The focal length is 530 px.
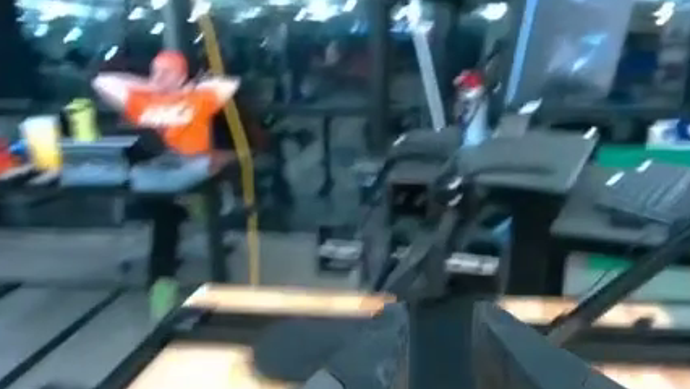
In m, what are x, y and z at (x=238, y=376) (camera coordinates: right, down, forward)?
(-0.129, 0.224, 0.640)

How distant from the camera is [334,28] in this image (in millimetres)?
3513

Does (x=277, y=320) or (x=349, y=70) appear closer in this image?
(x=277, y=320)

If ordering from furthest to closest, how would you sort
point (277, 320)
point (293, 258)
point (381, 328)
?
point (293, 258), point (277, 320), point (381, 328)

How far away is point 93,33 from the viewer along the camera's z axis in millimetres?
3734

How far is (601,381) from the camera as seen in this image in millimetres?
66

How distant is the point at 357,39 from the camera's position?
137.26 inches

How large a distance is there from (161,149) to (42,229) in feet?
8.283

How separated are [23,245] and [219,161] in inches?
92.27

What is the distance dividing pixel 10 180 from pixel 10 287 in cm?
143.7

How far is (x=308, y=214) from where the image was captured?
12.436 ft

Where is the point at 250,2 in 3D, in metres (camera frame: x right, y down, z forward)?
(-0.611, -1.254, 3.593)

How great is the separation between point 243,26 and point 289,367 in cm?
333.6

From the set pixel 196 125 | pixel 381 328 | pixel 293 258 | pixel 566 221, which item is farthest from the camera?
pixel 293 258

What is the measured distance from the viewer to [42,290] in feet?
10.106

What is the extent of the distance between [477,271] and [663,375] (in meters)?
0.332

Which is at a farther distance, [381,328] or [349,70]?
[349,70]

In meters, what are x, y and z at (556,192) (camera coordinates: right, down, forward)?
(0.394, -0.005, 0.948)

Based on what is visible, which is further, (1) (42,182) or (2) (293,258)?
(2) (293,258)

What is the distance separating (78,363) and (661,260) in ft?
7.938

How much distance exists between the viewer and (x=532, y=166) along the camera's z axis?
112.3cm

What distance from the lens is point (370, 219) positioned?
50.6 centimetres

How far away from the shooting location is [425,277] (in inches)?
18.45
